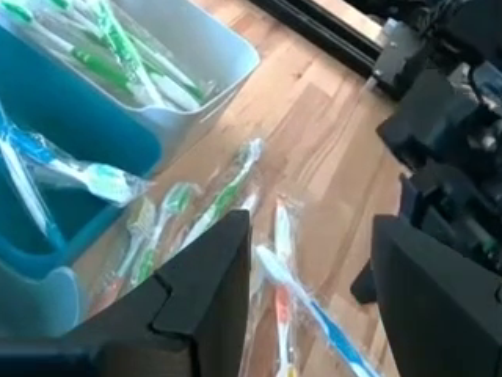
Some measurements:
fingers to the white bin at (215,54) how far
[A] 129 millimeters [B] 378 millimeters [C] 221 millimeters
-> B
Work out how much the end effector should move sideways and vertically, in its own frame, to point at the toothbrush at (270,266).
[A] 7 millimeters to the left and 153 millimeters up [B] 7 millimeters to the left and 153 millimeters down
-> B
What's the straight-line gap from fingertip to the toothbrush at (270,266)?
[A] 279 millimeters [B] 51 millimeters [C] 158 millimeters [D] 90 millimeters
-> A
